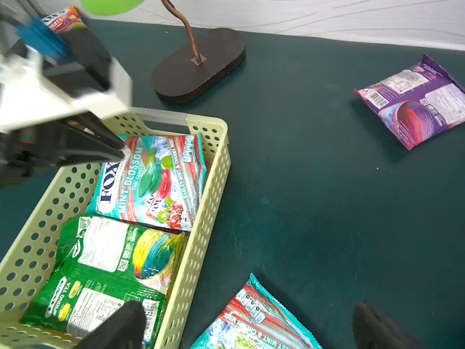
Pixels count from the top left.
Prompt: Teleop check — nudging the hand 15 cm forward, would it still be short of the basket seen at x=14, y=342? Write 1 for yes and 0 for no.
Response: 0

Prompt: how much further forward from the fingertips to the purple candy bag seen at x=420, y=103
Report lengths in centimeters. No need to be exact.
Response: 32 cm

Prompt: Am I to the right of the purple candy bag, meaning I should slide left? Write 1 for yes and 0 for no.
Response: 0

Prompt: Left or right of the gripper: the basket?
Response: left

Prompt: I'm the arm. In my wrist camera, how far is the purple candy bag above or below where I'm pointing (centimeters)? No need to be exact.
Response: 5 cm up

